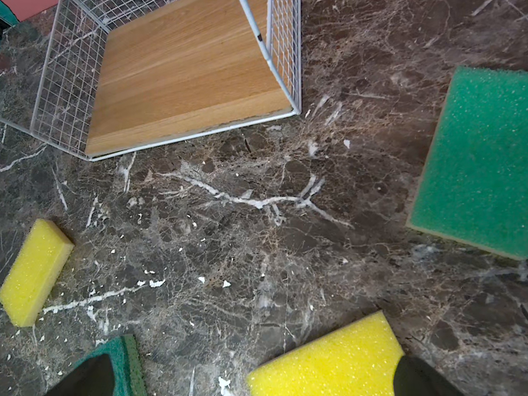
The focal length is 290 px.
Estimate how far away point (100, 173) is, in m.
0.40
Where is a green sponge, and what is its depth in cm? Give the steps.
Pixel: (494, 153)
Endpoints: (467, 243), (519, 71)
Span in the image = √((519 - 467)² + (243 - 71)²) = 180 px
Physical span ≈ 11.6 cm
Distance from the camera = focal length × physical span / span in the image = 290 × 11.6 / 180 = 18.7 cm
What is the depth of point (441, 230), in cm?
20.1
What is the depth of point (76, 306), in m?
0.36
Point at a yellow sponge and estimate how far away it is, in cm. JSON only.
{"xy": [46, 247], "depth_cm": 37.9}
